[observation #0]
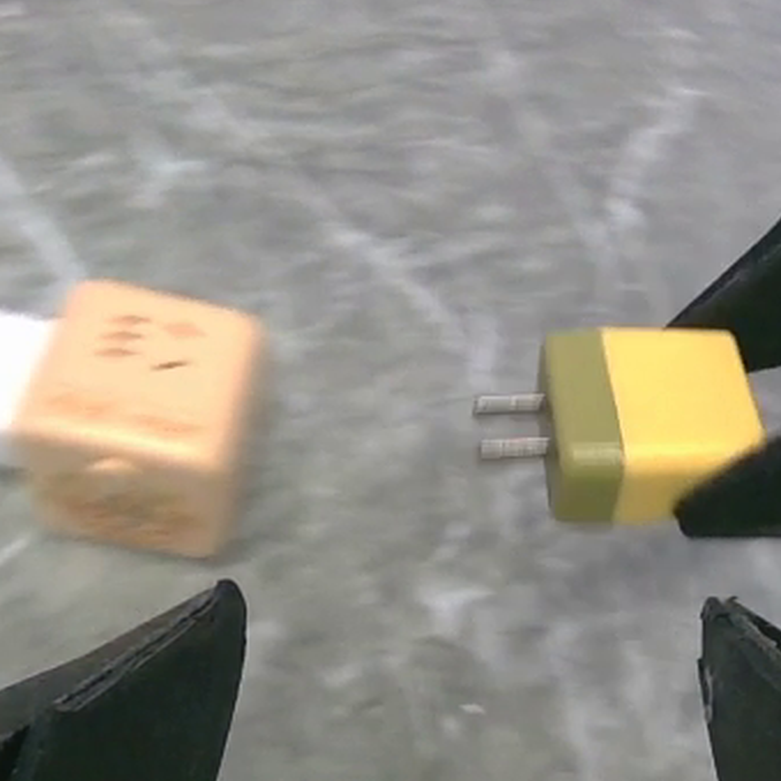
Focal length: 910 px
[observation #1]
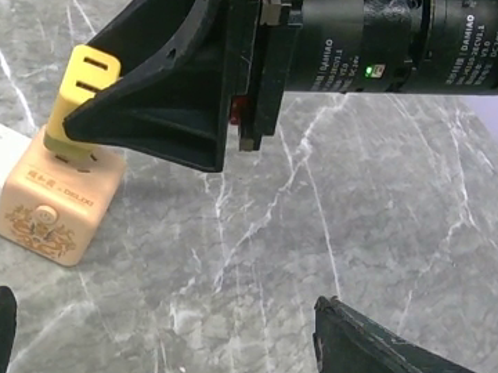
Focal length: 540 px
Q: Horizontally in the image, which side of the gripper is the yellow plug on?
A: Left.
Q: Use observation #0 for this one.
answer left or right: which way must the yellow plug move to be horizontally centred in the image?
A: Left.
